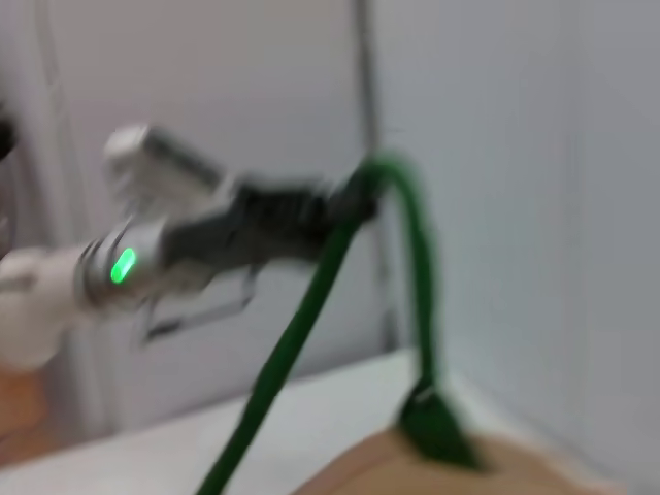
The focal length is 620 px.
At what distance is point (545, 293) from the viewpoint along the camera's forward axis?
0.62 meters

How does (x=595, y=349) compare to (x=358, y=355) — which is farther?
(x=358, y=355)

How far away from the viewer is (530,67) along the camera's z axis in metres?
0.58

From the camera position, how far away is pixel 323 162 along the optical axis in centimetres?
84.5

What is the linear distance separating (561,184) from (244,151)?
398mm

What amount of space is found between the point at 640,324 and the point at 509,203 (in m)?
0.18

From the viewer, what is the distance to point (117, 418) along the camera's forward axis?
2.473ft

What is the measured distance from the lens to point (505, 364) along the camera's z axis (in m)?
0.71

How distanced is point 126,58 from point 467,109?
1.286ft

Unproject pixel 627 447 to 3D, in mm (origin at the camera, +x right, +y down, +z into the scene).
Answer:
(252, 172, 548)

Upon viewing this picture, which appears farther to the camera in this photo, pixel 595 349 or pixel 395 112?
pixel 395 112

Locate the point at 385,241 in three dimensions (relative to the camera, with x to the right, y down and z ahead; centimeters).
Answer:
(6.7, -1.0, 86.3)

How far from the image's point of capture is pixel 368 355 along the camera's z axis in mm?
870

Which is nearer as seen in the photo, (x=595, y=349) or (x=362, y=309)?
(x=595, y=349)

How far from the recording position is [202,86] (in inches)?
30.03

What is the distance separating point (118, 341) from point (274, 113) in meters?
0.34

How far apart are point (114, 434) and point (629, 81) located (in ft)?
2.17

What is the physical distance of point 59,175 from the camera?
0.71 m

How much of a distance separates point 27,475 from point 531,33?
69.0 cm

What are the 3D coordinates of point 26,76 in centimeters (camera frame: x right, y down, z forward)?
(-33.6, -18.6, 68.2)

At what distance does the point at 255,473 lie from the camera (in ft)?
2.03
